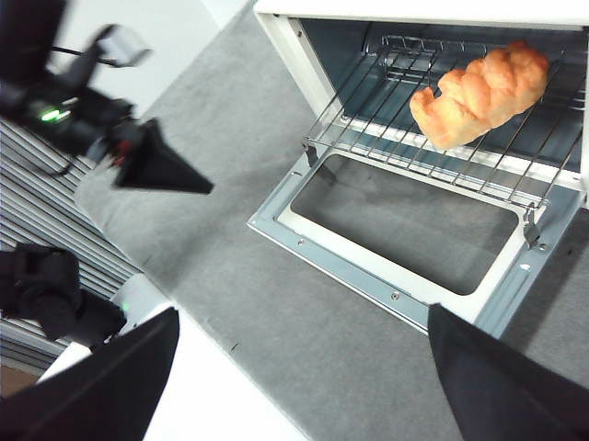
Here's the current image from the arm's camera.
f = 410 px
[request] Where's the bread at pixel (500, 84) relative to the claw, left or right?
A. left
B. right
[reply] B
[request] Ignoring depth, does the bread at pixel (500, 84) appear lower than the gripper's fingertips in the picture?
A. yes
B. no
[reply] B
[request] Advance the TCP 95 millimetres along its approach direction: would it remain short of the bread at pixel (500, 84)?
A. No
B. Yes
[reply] B
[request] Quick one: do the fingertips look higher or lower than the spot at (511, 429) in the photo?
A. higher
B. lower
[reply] A
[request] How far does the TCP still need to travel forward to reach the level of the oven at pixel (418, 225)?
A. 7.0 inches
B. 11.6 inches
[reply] B
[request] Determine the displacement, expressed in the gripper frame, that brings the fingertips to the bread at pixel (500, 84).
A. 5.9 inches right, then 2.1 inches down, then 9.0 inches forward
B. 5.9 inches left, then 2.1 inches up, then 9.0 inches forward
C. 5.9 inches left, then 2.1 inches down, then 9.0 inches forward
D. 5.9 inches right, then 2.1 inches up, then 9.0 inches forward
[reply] D
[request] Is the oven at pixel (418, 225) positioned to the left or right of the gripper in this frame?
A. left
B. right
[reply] B
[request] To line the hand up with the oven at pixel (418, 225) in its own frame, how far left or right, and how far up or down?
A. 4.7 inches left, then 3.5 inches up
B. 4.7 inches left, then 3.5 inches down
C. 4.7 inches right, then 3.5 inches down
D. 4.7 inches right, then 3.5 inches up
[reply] C
